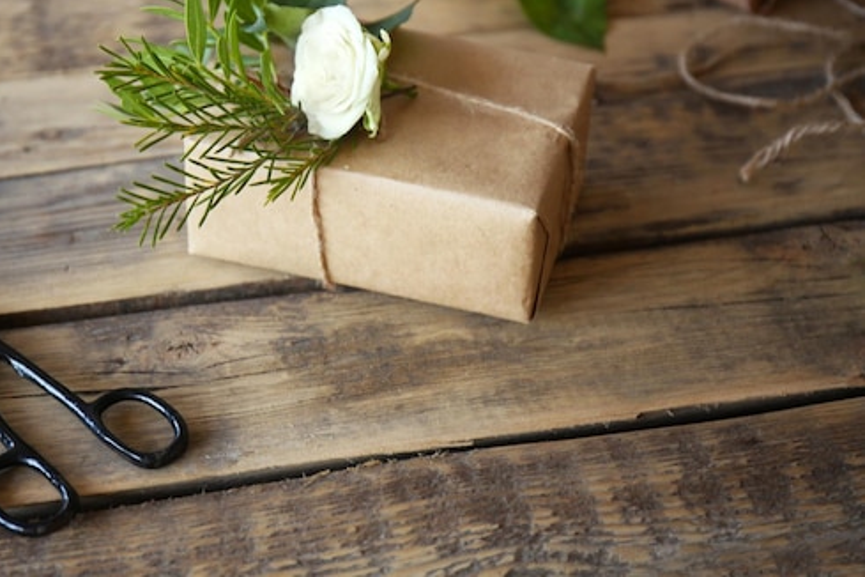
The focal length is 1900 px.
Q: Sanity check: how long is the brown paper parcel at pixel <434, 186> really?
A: About 16 centimetres
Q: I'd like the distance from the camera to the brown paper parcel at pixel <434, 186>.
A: About 71 centimetres
